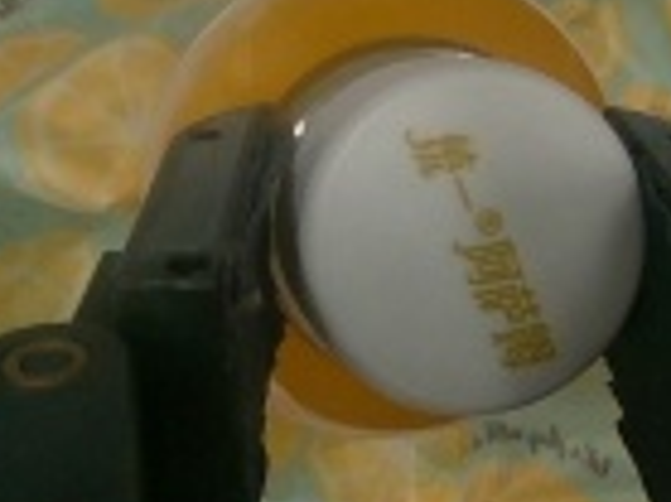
Is the spot at pixel (x=267, y=89) less than 23 cm out from the lens?
Options: Yes | No
Yes
Is the spot at pixel (x=528, y=427) less than 20 cm out from the lens?
Options: No | Yes
No
Is the spot at pixel (x=625, y=494) less than 21 cm out from the lens?
Options: Yes | No
No
